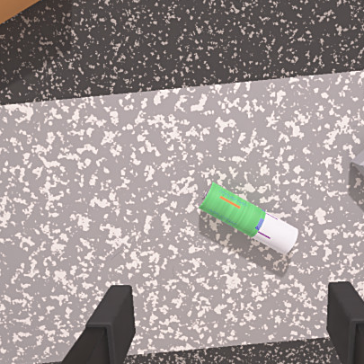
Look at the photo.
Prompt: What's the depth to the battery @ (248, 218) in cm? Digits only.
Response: 23.1

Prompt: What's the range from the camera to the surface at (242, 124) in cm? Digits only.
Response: 23.8

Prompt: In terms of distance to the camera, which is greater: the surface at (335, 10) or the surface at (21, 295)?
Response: surface at (21, 295)

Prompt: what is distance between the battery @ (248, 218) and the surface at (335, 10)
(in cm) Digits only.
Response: 15.0

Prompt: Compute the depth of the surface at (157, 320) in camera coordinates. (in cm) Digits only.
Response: 27.9

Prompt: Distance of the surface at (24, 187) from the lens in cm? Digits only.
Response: 26.5

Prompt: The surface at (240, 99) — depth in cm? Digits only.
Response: 23.4

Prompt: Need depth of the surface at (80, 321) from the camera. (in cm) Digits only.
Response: 28.6

